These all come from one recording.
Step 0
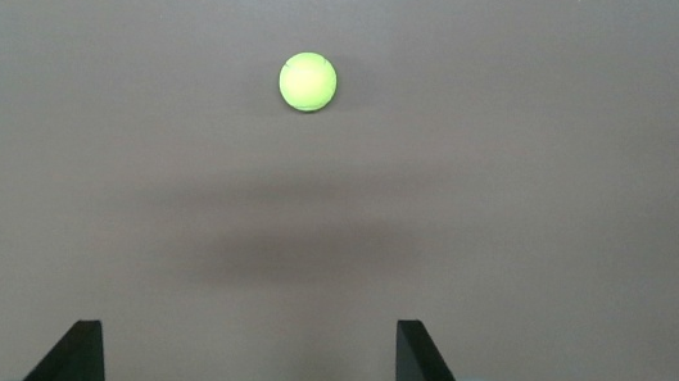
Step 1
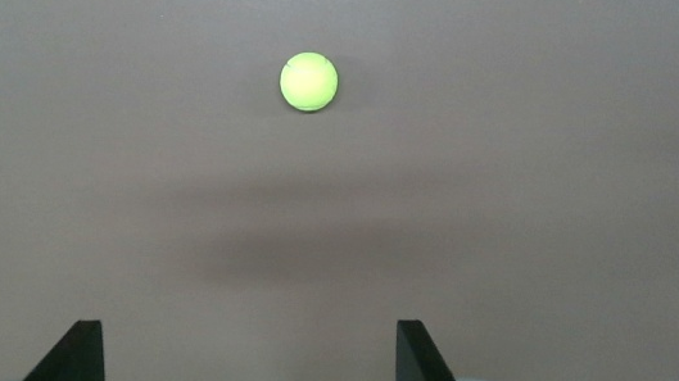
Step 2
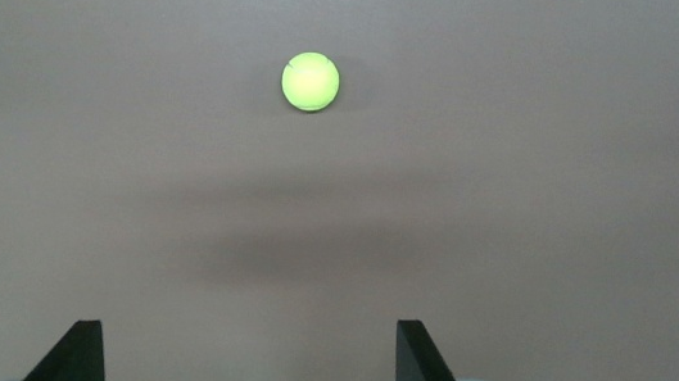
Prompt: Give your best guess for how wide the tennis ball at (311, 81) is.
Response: 2.6 inches.

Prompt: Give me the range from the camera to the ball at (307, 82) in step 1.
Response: 22.0 inches.

